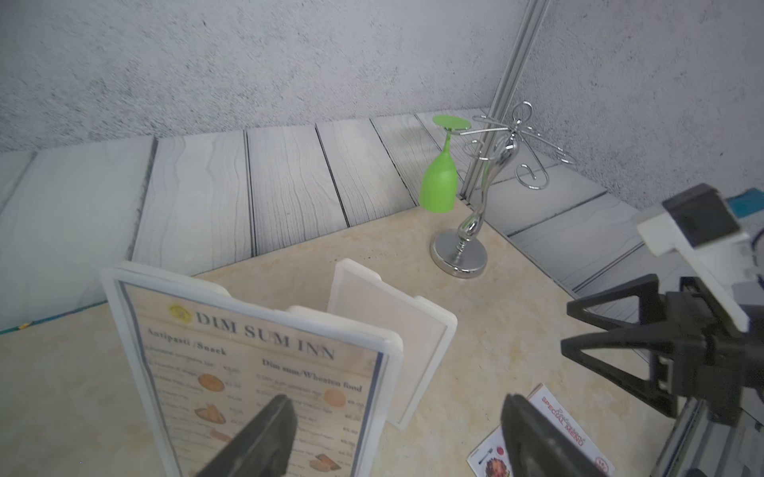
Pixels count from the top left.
From the lens, the large menu near (255, 372) is about 20.8 centimetres away.
Measured against the claw, the large menu near (255, 372) lies left.
